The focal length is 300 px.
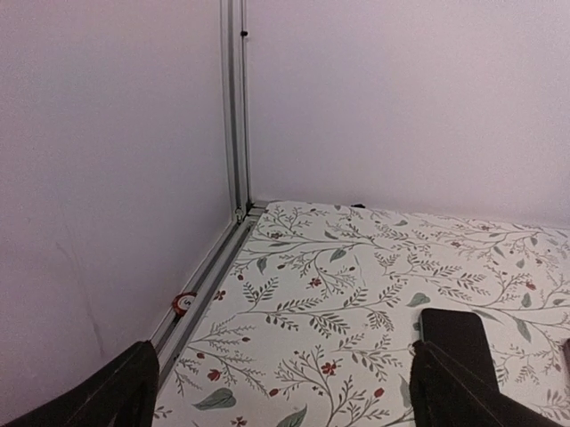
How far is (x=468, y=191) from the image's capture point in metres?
0.46

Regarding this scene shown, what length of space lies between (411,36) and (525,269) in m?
0.37

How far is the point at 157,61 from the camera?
270 mm

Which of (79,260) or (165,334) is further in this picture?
(165,334)

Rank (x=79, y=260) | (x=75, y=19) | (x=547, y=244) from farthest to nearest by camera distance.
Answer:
(x=547, y=244) > (x=79, y=260) > (x=75, y=19)

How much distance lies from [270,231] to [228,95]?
22.0 cm

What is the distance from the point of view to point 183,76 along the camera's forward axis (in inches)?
12.82

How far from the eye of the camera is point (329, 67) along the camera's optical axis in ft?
1.38

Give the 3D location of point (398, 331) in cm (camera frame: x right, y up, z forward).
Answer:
(11.2, -11.7, 26.3)

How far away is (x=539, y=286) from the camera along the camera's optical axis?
292 mm

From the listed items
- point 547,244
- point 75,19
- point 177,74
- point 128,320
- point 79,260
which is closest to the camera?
point 75,19

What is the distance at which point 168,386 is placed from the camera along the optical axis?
0.691 ft

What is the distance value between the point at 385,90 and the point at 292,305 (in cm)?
33.6

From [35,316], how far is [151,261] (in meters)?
0.16

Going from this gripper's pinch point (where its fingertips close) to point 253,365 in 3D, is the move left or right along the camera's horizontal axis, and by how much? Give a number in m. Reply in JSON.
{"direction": "left", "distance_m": 0.025}

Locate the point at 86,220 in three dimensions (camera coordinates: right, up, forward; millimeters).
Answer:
(-158, -8, 212)

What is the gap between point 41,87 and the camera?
0.15 meters

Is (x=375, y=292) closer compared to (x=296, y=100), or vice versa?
(x=375, y=292)

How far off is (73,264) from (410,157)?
1.537 feet

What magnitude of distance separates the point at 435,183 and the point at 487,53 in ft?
0.77

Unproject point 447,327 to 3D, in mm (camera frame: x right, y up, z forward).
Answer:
(160, -115, 250)

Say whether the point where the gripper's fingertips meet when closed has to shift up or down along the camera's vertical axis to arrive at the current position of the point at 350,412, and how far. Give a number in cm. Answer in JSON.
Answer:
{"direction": "down", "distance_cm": 10.3}

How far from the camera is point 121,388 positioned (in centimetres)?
6.9

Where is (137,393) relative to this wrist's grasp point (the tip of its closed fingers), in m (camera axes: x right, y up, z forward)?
(-0.048, -0.009, -0.014)

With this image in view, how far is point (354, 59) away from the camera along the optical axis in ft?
1.34

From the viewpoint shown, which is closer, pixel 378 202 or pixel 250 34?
pixel 250 34

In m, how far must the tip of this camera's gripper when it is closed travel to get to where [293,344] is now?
0.18
